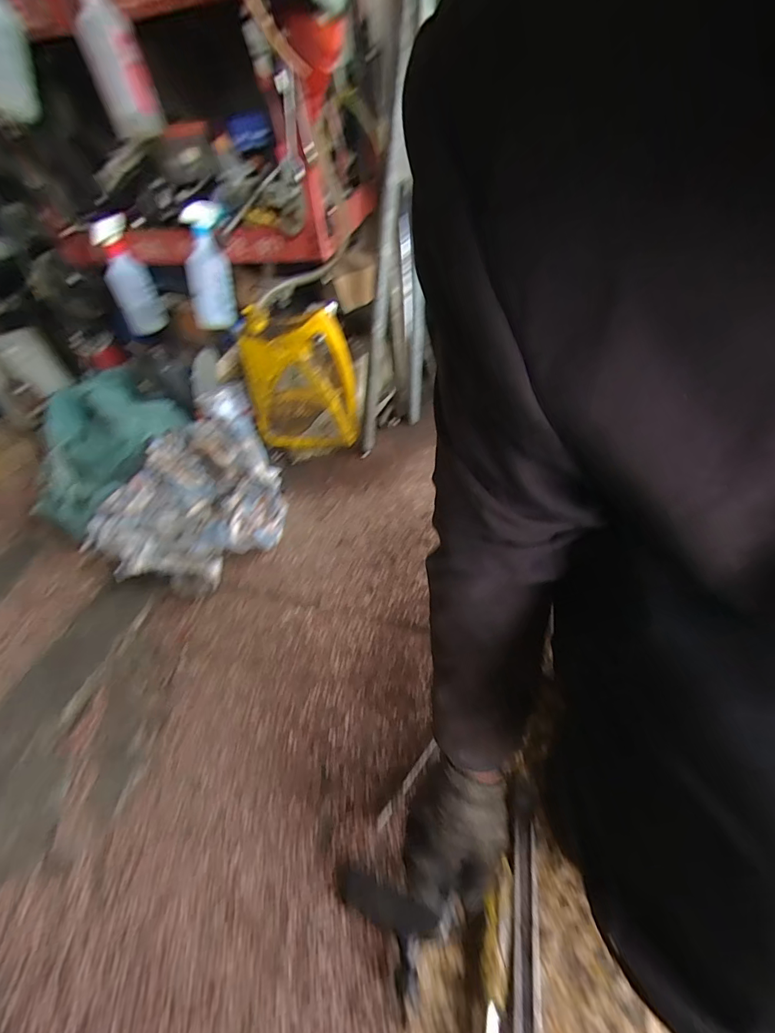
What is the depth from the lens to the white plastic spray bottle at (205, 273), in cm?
81.1
